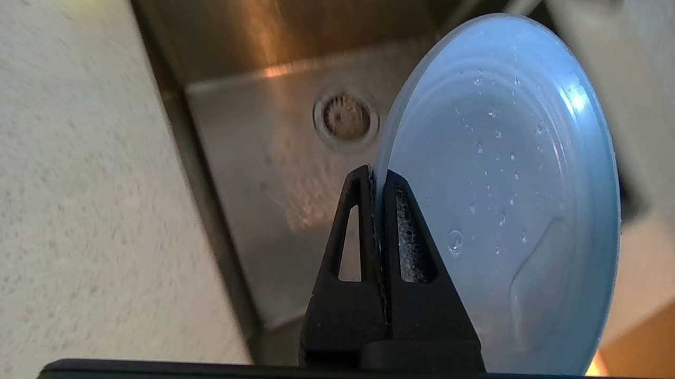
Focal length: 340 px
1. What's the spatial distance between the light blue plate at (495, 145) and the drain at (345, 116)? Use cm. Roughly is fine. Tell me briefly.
About 45cm apart.
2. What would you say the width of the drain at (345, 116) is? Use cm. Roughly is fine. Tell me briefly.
12cm wide.
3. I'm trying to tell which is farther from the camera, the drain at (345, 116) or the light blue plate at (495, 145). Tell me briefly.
the drain
